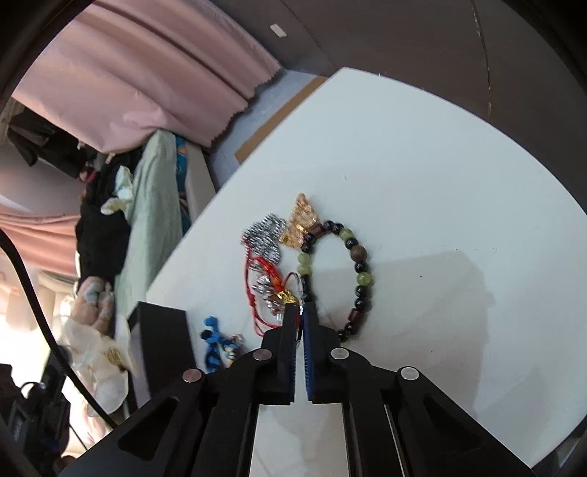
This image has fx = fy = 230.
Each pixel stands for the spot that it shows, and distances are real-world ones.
dist pixel (302, 157) to pixel (145, 184):
66.3cm.
pixel (372, 105) depth from viewpoint:
14.9cm.
pixel (378, 291) depth estimate:
11.6cm.
distance camera to pixel (302, 157):
17.9cm.
depth of pixel (253, 173):
21.5cm.
camera range to pixel (145, 184):
59.3cm.
pixel (247, 372) camera depth:
6.6cm.
pixel (253, 173) → pixel (378, 291) length:
16.6cm.
